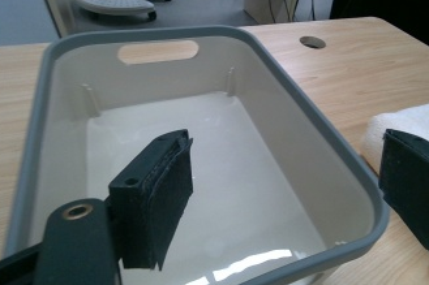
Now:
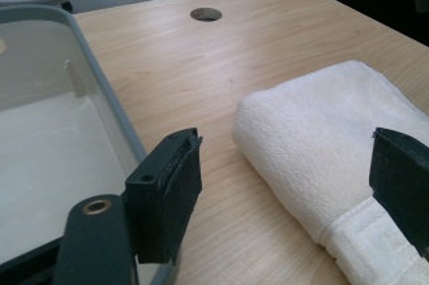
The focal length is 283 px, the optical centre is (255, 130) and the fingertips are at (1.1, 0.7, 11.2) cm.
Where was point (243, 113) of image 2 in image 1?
[377, 128]
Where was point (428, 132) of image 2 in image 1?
out of view
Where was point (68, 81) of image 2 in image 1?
[227, 83]
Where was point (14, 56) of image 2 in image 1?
[200, 59]
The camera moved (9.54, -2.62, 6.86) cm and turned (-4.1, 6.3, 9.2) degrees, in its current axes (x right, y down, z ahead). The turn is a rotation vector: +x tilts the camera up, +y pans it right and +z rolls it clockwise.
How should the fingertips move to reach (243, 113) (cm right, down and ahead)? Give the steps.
In image 1: (377, 128)
Lens distortion: small
Corrected for the turn = (377, 128) rotated by (4.1, -6.3, -9.2) degrees = (339, 92)
Parallax in x = 339 - 243 = 96 px
Pixels from centre = 339 - 255 = 84 px
Depth = (focal length * move right - pixels from centre * move ahead) / parallax = (283 * 9.54 - 84 * 6.86) / 96 = (2699.82 - 576.24) / 96 = 2123.58 / 96 = 22.1 cm
Right of the camera = (x - centre x) * depth / focal length = (243 - 255) * 22.1 / 283 = -0.9 cm
Down from the camera = (y - centre y) * depth / focal length = (113 - 130) * 22.1 / 283 = -1.3 cm
Offset = (right, down, depth) - fingertips = (-0.9, -1.3, 22.1) - (1.1, 0.7, 11.2) = (-2.0, -2.0, 10.9) cm
Between the fingers? no
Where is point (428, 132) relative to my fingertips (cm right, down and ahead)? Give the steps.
In image 1: out of view, so can't triangulate
Depth ≈ 23.3 cm
Right of the camera = (x - centre x) * depth / focal length = (428 - 255) * 23.3 / 283 = 14.2 cm
Down from the camera = (y - centre y) * depth / focal length = (132 - 130) * 23.3 / 283 = 0.2 cm
Offset = (right, down, depth) - fingertips = (14.2, 0.2, 23.3) - (1.1, 0.7, 11.2) = (13.1, -0.5, 12.1) cm
Between the fingers? no
